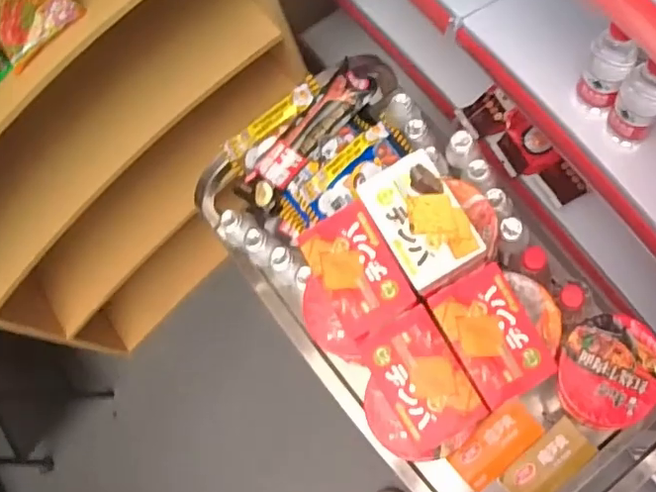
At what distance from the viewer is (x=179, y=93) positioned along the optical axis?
1183mm

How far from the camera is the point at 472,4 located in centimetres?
84.7

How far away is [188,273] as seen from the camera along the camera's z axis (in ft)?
5.624

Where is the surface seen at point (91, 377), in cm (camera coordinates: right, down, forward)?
(-73.7, 35.0, 171.5)

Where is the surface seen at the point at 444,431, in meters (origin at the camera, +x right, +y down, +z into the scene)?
(0.126, 0.207, 0.649)

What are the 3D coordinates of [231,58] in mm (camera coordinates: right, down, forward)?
(-214, -373, 1185)

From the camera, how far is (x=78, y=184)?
1181mm

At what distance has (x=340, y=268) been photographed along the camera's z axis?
720 mm

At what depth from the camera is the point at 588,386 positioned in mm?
649

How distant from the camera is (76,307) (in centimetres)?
140.3

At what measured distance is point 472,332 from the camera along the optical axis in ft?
2.185

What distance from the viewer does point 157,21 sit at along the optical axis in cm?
114.7
